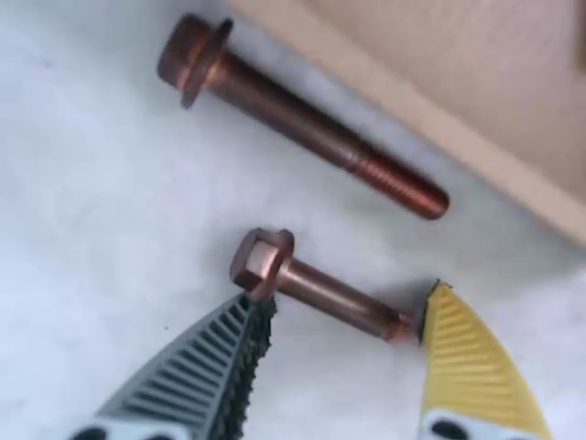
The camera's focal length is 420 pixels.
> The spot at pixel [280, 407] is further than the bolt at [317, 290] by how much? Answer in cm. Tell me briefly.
About 2.6 centimetres further away.
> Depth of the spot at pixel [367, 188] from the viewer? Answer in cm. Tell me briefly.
Looks like 10.5 centimetres.
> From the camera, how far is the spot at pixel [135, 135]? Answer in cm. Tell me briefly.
That's 9.9 centimetres.
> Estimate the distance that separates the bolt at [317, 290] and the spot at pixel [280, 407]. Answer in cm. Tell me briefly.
My estimate is 5.1 centimetres.
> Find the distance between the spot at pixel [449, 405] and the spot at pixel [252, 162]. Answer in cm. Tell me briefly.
Roughly 6.8 centimetres in a straight line.
